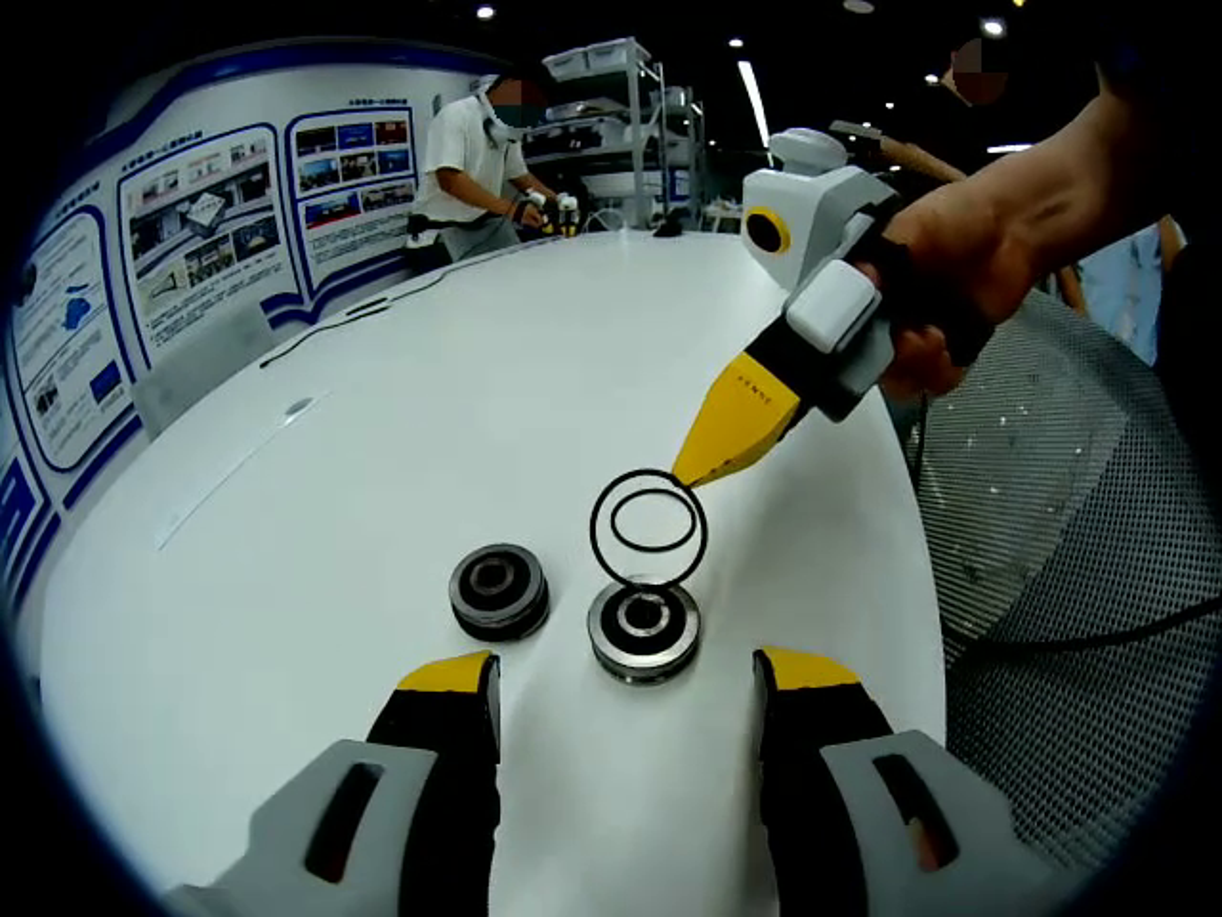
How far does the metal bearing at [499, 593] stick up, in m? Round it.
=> 0.02 m
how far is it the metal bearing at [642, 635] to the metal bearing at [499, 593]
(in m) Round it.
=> 0.06 m
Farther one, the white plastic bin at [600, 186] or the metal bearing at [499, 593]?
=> the white plastic bin
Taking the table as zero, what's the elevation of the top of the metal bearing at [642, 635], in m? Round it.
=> 0.02 m
